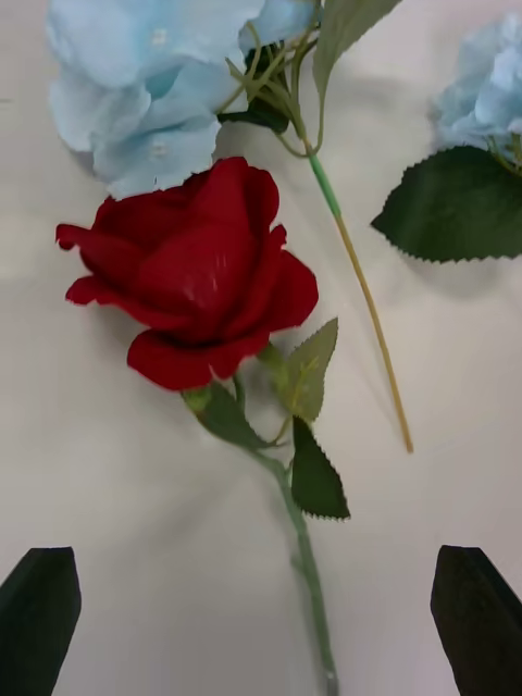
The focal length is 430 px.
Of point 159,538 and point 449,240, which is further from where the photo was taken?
point 449,240

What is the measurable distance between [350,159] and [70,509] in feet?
0.750

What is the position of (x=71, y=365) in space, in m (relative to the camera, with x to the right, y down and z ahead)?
(-0.080, 0.008, 0.182)

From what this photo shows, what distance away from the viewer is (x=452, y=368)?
27.0cm

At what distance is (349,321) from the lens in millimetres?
239

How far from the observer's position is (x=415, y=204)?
246 mm

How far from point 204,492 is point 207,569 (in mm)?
38

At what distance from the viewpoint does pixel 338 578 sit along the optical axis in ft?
0.770

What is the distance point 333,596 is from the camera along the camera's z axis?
233 millimetres

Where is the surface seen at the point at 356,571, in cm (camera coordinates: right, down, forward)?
(5.5, 12.6, 23.9)

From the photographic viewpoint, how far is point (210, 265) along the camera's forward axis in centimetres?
13.9

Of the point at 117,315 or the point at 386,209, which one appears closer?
the point at 117,315

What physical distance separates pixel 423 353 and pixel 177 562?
180mm

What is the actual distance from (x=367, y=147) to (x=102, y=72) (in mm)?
158

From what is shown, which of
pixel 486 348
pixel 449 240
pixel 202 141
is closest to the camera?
pixel 202 141

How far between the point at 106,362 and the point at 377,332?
0.149 m

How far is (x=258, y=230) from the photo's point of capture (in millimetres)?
155

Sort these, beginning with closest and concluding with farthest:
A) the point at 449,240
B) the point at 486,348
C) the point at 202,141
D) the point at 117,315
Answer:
the point at 202,141, the point at 117,315, the point at 449,240, the point at 486,348

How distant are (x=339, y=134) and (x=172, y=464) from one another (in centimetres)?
19.8

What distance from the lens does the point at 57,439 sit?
7.09 inches

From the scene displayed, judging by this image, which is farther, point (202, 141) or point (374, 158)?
point (374, 158)

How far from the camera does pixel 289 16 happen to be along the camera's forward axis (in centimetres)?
15.4

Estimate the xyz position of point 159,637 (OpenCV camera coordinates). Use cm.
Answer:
(-4.6, 13.5, 19.6)
